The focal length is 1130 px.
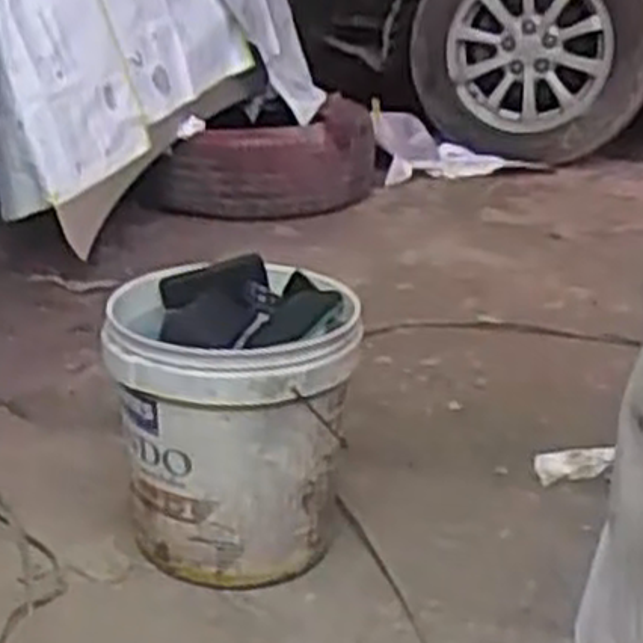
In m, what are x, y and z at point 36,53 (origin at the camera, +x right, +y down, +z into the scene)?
(-0.530, -0.498, 2.110)

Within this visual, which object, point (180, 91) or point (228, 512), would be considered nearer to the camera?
point (228, 512)

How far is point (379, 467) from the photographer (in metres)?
1.641

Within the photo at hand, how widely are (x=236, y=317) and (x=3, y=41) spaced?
94.4cm

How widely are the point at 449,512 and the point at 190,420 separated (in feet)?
1.552

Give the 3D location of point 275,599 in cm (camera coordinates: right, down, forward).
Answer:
(-5.5, 33.4, 133.9)

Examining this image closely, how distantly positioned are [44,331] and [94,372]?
340 mm

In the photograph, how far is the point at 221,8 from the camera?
2560 millimetres

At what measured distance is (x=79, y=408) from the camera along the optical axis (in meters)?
1.746

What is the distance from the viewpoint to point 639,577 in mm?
585

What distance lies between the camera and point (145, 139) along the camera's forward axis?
2.333m

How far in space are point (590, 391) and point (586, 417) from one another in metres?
0.177

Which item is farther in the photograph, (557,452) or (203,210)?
(203,210)

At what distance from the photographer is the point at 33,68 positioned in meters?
2.110

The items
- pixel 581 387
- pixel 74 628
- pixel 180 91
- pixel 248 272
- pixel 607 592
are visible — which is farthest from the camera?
pixel 180 91

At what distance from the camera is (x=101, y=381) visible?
69.60 inches

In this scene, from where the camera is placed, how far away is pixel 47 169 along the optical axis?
2.108 m

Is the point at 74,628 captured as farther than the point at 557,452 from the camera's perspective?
No

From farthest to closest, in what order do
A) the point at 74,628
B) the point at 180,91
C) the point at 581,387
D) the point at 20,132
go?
the point at 180,91
the point at 20,132
the point at 581,387
the point at 74,628

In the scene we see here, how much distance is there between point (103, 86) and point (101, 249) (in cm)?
35.6

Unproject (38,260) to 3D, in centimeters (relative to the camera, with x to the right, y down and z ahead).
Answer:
(-54.7, -11.9, 216.7)

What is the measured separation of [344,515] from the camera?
1476 millimetres

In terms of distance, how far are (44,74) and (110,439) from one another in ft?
2.658
